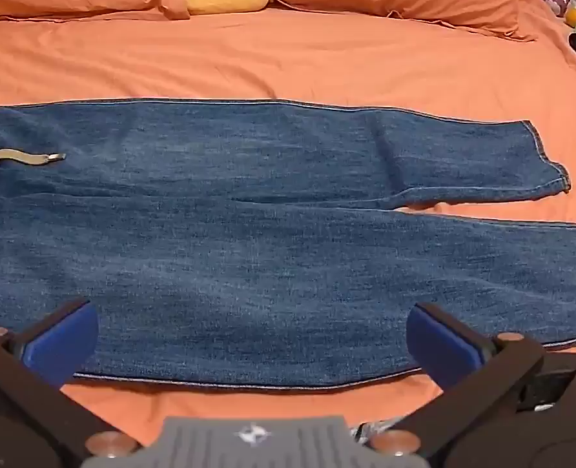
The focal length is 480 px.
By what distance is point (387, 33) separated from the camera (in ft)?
2.96

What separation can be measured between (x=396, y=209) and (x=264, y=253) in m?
0.17

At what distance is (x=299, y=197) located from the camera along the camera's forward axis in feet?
1.73

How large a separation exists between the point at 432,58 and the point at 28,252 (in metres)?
0.76

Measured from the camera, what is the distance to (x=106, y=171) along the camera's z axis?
530mm

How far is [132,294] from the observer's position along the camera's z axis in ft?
1.30

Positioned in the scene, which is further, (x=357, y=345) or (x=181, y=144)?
(x=181, y=144)

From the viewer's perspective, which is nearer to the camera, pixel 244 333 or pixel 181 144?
pixel 244 333

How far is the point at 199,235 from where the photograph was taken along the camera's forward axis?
460mm

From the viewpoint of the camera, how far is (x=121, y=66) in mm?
731

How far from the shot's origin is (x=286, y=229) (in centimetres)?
47.2

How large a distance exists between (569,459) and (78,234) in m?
0.46

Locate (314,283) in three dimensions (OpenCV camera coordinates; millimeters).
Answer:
(24, 45, 437)

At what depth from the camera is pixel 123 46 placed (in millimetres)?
786

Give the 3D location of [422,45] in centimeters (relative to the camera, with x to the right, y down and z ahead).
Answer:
(27.3, -36.8, 87.6)

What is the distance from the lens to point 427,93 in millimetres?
725

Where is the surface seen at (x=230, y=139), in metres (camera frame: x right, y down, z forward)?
(-0.072, -0.119, 0.598)

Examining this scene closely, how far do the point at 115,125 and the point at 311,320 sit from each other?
0.39 metres

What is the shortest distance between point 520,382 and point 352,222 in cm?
40.8

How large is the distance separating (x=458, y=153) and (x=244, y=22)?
0.52m

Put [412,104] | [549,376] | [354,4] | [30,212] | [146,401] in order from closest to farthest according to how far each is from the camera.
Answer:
1. [549,376]
2. [146,401]
3. [30,212]
4. [412,104]
5. [354,4]

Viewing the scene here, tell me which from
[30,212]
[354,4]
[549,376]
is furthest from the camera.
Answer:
[354,4]

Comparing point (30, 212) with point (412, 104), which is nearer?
point (30, 212)
